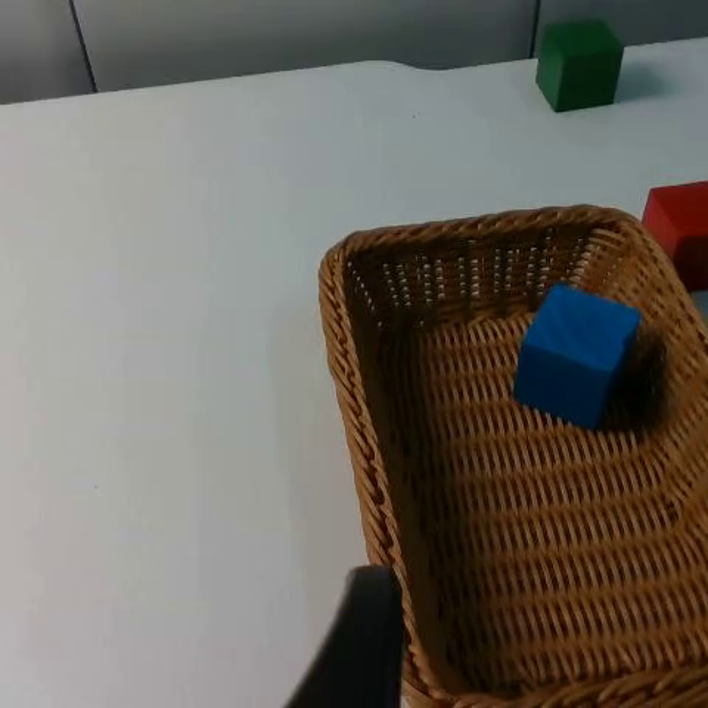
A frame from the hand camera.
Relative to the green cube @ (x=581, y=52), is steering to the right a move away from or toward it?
toward
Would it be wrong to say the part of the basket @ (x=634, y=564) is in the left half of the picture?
yes
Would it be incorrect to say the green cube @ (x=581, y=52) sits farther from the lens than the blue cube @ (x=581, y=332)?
no
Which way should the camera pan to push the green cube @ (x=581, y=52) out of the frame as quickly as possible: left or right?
left
